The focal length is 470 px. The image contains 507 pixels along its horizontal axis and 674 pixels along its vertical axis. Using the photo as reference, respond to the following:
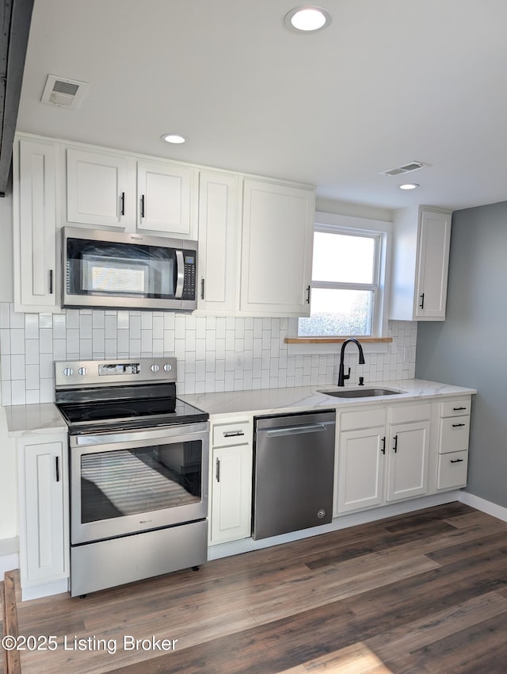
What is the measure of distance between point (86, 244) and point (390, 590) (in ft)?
8.15

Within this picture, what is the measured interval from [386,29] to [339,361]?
8.84 feet

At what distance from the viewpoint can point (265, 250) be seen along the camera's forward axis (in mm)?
3154

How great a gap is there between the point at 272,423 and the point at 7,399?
152 centimetres

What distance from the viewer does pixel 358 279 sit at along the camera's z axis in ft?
13.3

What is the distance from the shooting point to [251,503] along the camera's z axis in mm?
2848

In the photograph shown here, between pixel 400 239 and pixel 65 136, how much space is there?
8.89 feet

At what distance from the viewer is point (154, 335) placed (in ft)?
10.1

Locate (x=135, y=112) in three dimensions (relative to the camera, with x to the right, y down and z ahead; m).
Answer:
(-0.53, -1.00, 2.12)

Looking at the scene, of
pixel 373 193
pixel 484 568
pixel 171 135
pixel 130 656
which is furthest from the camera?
pixel 373 193

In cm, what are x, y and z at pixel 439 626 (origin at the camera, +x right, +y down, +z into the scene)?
(90, 140, 228)

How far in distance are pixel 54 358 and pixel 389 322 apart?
109 inches

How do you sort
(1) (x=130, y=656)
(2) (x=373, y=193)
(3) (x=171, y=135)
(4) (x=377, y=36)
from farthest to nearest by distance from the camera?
(2) (x=373, y=193), (3) (x=171, y=135), (1) (x=130, y=656), (4) (x=377, y=36)

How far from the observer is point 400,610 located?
7.86 feet

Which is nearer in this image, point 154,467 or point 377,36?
point 377,36

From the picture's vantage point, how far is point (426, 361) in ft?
14.0

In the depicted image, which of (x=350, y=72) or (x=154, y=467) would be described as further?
(x=154, y=467)

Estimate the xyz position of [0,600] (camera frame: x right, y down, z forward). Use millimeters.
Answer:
(-1268, 1320, 2363)

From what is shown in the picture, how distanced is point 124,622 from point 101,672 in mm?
303

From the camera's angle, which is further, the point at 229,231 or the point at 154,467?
the point at 229,231

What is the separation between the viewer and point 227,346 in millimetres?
3357

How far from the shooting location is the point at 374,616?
233 centimetres

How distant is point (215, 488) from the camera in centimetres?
272
